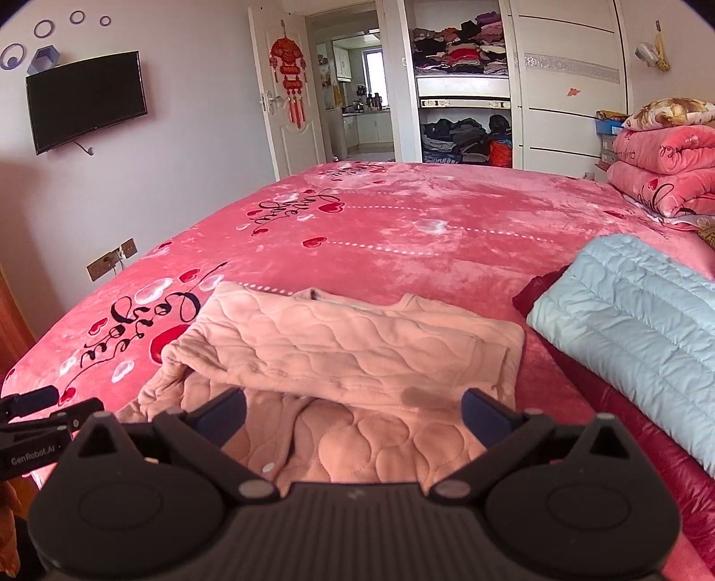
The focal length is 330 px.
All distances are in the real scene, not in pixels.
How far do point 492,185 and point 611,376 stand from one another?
0.90 metres

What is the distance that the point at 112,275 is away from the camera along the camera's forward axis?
1.36m

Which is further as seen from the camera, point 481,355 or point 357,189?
point 357,189

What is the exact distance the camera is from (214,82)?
165.6cm

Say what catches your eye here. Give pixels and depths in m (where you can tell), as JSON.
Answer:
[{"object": "dark red garment", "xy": [649, 433]}, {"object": "light blue quilted jacket", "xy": [635, 313], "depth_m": 0.243}]

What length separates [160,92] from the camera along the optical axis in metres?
1.33

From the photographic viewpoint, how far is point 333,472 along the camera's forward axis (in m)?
0.24

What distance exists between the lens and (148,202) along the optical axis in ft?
4.88

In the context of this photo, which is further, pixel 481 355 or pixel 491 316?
pixel 491 316

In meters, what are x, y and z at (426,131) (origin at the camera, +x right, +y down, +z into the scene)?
(0.499, -1.323, 2.143)

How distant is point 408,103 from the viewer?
2014 mm

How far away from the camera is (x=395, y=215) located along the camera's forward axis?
0.75 metres

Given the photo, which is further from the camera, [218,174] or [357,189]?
[218,174]

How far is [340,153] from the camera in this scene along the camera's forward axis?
4.30 meters

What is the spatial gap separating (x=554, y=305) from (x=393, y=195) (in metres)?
0.67

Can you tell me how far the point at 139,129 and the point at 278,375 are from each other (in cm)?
180.2

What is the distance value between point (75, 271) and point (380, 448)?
1649 millimetres

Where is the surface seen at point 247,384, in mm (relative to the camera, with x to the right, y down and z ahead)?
(-107, 68, 312)
